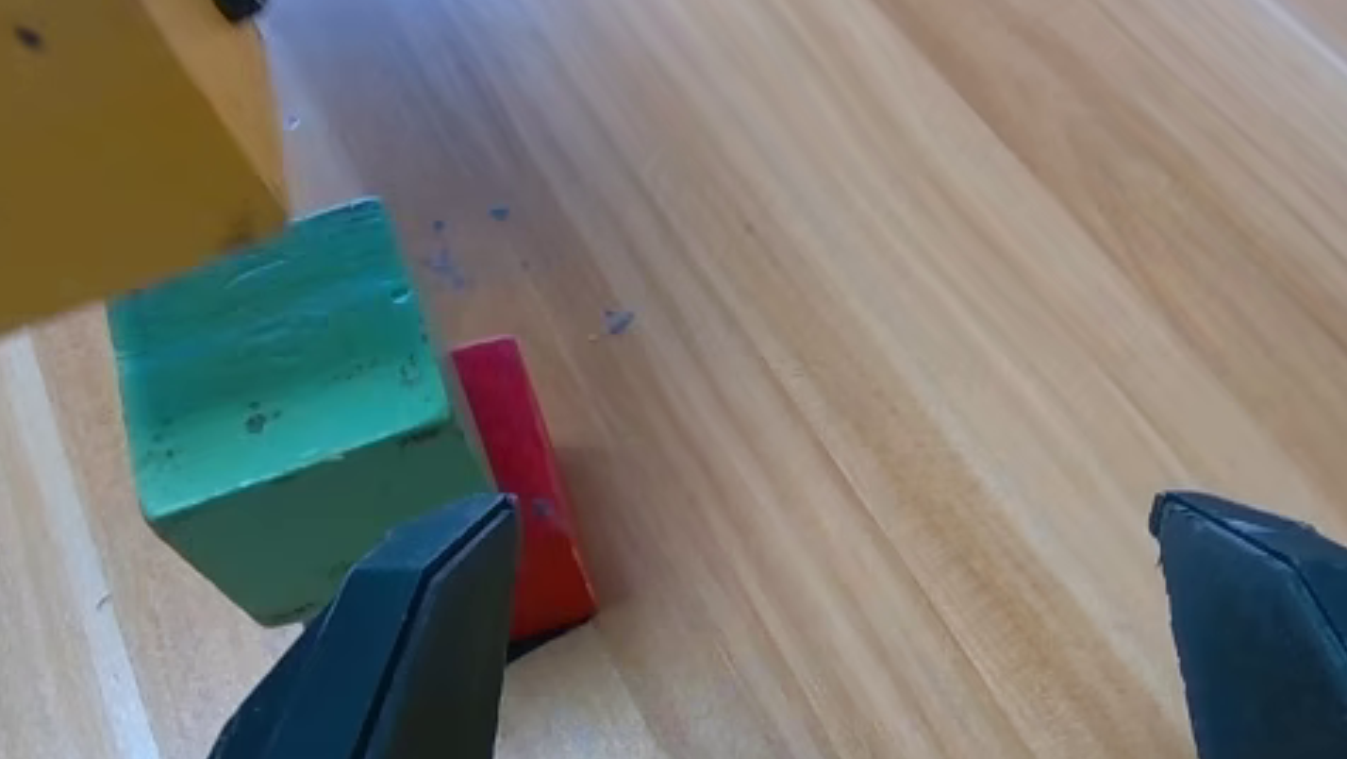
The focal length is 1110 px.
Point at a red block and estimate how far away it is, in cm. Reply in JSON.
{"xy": [556, 598], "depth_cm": 20.2}
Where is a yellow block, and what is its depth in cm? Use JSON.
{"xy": [52, 123], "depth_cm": 10.9}
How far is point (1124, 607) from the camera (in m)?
0.213
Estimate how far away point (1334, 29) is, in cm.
28.4
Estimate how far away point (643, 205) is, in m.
0.265
